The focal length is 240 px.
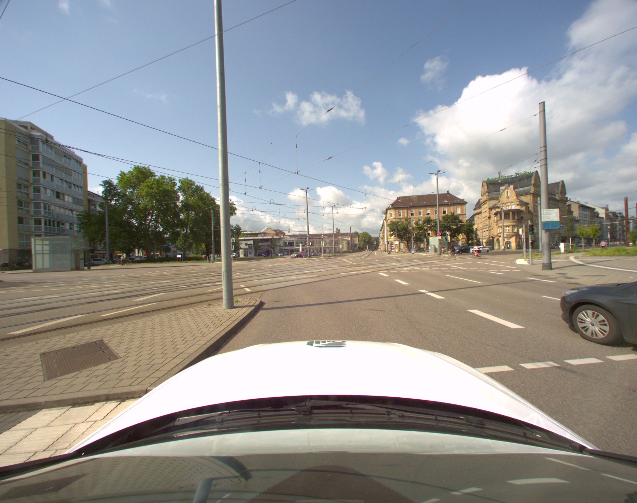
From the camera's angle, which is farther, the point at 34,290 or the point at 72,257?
the point at 72,257

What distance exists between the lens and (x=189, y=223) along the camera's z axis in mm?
56055

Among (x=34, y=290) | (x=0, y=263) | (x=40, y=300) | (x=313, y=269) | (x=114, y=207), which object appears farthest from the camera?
(x=114, y=207)

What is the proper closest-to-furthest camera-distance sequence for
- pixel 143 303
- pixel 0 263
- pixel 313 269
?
pixel 143 303 → pixel 313 269 → pixel 0 263

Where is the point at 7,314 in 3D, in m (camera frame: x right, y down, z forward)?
(-8.96, 1.80, 6.76)

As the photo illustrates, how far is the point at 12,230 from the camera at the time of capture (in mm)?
36667

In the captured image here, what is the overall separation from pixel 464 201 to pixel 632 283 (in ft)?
287

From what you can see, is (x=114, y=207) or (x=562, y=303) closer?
(x=562, y=303)

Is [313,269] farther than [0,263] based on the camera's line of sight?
No

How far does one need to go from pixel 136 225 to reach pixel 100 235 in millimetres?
5519

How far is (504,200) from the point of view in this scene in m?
79.6

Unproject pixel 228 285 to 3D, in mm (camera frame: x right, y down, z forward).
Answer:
(-4527, 1661, 11463)

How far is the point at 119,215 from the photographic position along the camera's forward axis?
4589 cm

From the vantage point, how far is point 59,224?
44127mm

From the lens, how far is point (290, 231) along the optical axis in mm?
48998

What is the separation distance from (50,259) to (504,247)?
9219 centimetres

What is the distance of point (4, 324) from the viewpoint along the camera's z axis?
222 inches

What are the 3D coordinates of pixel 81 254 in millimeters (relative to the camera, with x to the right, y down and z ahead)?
(-31969, 538, 31564)

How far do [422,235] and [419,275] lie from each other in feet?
215

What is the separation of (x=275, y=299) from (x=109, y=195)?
59544mm

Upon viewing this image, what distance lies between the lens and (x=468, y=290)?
9026mm

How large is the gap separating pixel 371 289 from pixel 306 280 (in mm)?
4083

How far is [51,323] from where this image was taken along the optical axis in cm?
565
